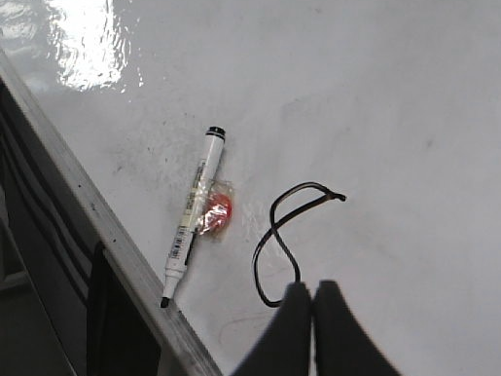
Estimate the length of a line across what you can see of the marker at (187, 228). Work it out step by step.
Physical size ≈ 14.3 cm
Endpoints: (164, 306), (218, 127)
Size in pixels = √((218 − 164)² + (306 − 127)²) = 187 px
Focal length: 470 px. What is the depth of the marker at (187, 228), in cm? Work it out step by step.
Depth = focal length × physical size / size in pixels = 470 × 14.3 / 187 = 35.9 cm
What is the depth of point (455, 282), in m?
0.283
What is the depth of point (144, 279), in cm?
36.2
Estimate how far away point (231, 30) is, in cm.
43.9
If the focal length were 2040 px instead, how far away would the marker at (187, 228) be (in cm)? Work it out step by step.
Depth = focal length × physical size / size in pixels = 2040 × 14.3 / 187 = 156.0 cm
